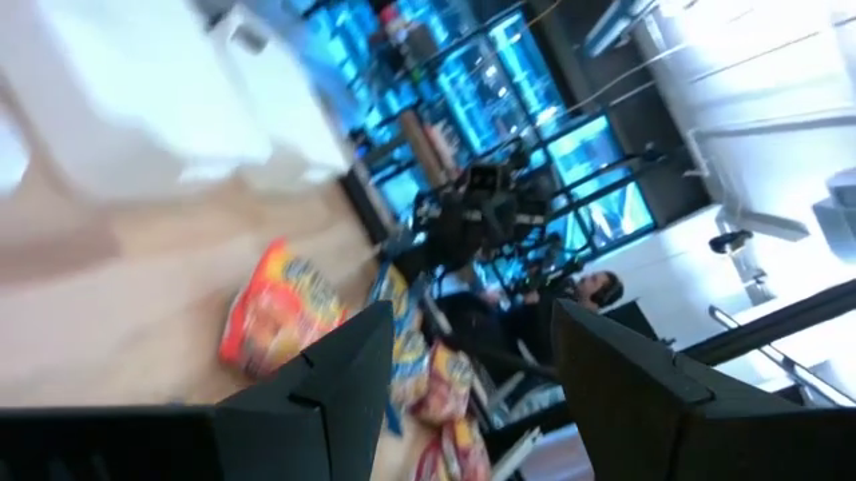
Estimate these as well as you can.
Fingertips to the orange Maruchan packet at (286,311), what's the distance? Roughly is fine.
31 centimetres in a straight line.
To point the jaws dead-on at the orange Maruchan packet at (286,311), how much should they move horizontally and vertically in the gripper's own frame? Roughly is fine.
You'd move 14 centimetres left and 13 centimetres down.
